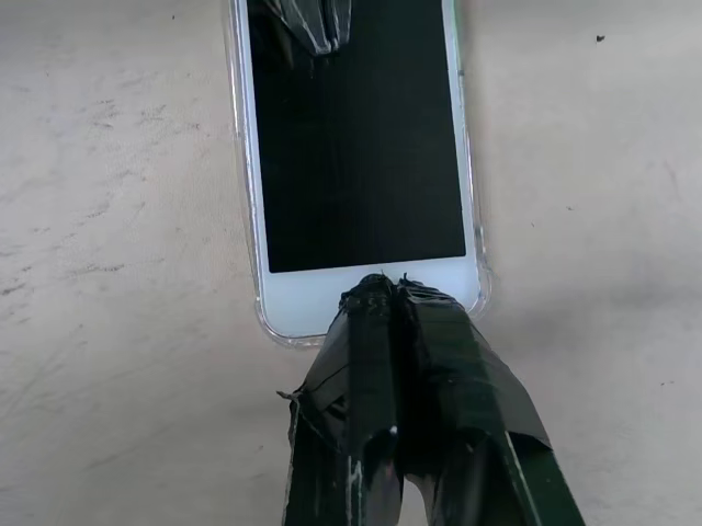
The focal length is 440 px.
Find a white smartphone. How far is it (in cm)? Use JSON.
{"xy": [352, 136], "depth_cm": 10.9}
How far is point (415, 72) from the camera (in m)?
0.112
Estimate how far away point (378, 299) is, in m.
0.082
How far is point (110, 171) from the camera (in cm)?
10.9
